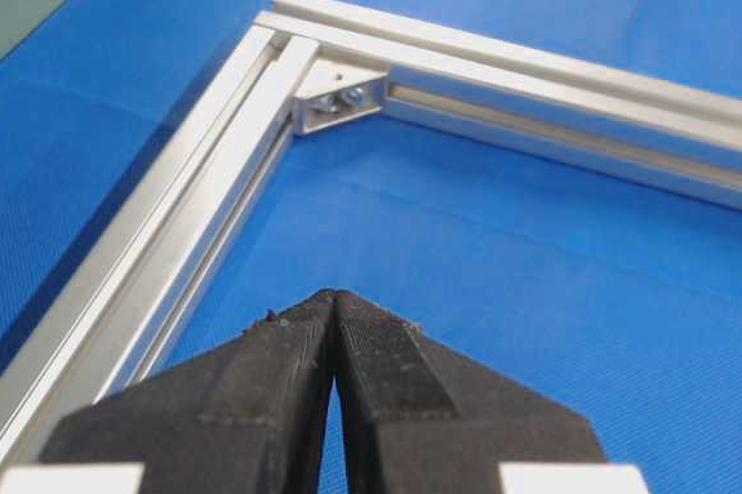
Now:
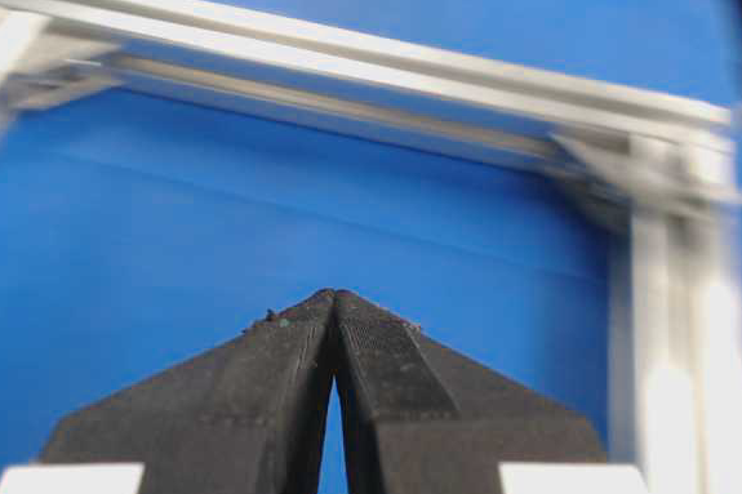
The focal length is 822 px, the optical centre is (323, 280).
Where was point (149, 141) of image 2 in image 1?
[410, 167]
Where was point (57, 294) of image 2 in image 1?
hidden
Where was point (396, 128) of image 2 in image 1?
[655, 169]
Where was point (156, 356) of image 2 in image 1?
hidden
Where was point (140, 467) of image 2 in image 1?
on the gripper
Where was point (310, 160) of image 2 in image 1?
[566, 196]
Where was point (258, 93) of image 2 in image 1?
[517, 127]
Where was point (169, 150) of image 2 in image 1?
[430, 177]
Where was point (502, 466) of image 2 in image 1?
on the gripper
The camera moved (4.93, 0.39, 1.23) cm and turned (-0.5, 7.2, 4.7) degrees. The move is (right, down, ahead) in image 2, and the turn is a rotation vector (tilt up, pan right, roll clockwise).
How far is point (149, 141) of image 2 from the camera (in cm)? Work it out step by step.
Match in image 1: (410, 167)
Lens distortion: small
With the camera's turn undone = (410, 167) rotated by (0.5, -7.2, -4.7) degrees = (297, 158)
Parallax in x = 297 − 149 = 148 px
Pixels from centre = 297 − 323 = -26 px
Depth = (focal length × move right − pixels from centre × move ahead) / parallax = (822 × 4.93 − (-26) × 1.23) / 148 = (4052.46 − (-31.98)) / 148 = 4084.44 / 148 = 27.6 cm
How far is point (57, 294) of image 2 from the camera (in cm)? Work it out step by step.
Match in image 1: hidden, so can't triangulate
Depth by eye ≈ 23.2 cm
